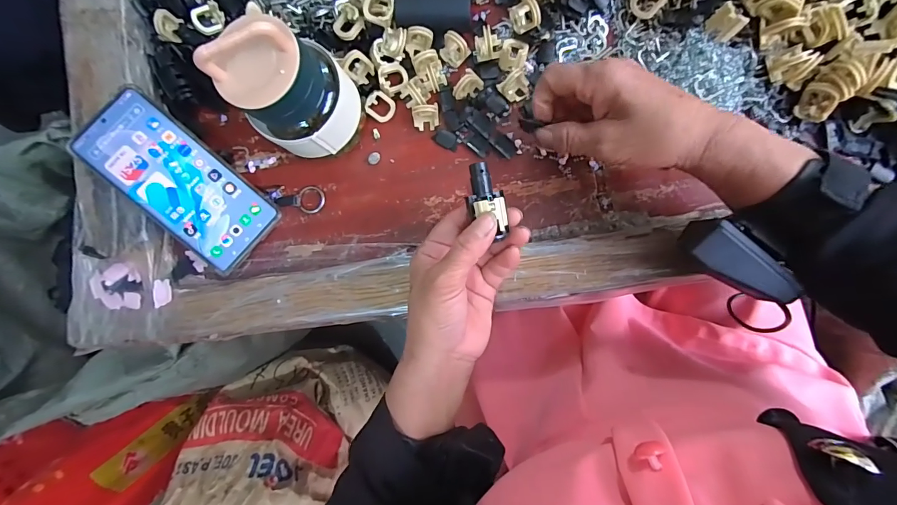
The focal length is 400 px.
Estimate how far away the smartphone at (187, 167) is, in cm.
34.3
